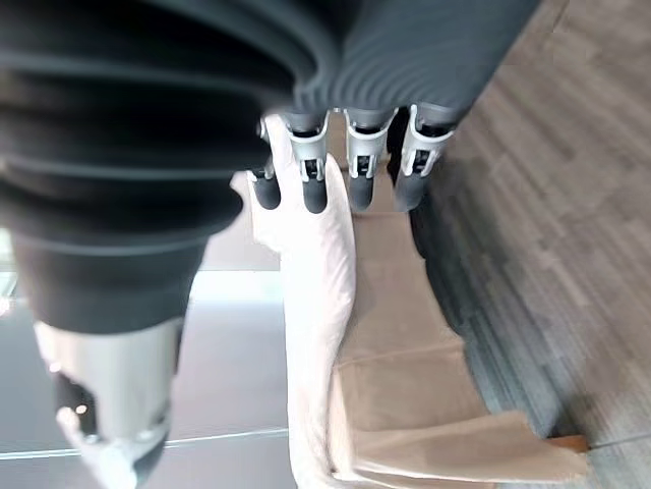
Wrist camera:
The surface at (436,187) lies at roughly 118.0 centimetres from the camera.
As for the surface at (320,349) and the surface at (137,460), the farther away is the surface at (320,349).
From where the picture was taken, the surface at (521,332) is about 81.4 centimetres away.
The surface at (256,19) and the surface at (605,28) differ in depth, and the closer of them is the surface at (256,19).
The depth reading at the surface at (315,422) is 76.1 centimetres.
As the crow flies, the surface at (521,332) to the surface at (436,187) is 58.4 centimetres.
